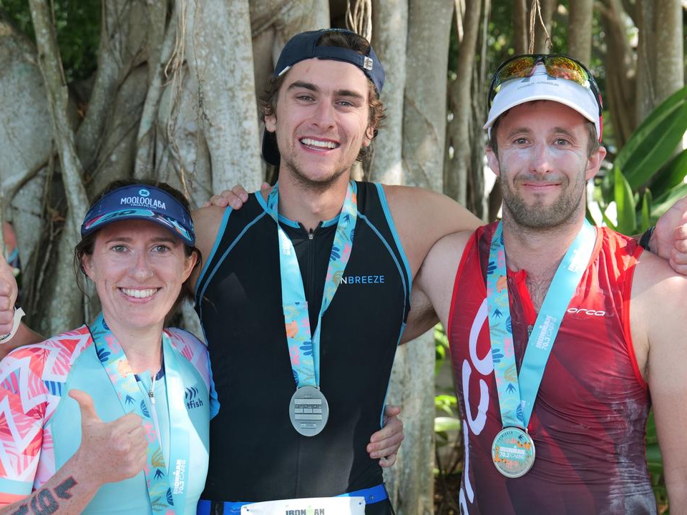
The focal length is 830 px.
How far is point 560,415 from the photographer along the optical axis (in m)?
2.02

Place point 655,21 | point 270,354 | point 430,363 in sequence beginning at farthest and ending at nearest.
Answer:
point 655,21 → point 430,363 → point 270,354

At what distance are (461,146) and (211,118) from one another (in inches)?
77.7

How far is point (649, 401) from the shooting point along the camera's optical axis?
2049 millimetres

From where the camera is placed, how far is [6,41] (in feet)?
11.6

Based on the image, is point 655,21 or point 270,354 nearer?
point 270,354

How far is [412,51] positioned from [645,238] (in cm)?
193

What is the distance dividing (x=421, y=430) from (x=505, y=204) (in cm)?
169

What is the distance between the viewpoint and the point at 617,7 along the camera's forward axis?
723 cm

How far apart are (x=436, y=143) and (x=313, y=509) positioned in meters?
2.03

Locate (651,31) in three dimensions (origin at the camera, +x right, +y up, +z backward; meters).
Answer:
(2.29, 1.68, -6.22)

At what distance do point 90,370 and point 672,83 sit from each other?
5.21 m

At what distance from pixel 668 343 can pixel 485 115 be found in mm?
3074

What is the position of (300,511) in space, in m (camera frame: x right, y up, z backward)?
(-0.11, -0.66, -2.17)

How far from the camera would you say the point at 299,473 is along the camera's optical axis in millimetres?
2206

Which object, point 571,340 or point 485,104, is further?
point 485,104

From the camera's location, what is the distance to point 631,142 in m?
4.37

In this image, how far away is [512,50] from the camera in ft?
26.8

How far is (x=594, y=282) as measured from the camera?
2.05m

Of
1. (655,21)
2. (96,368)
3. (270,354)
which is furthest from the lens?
(655,21)

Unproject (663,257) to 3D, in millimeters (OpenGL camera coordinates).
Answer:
(773, 1, -2022)

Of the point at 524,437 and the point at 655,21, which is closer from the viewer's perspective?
the point at 524,437

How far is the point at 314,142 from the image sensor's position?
2.32 metres
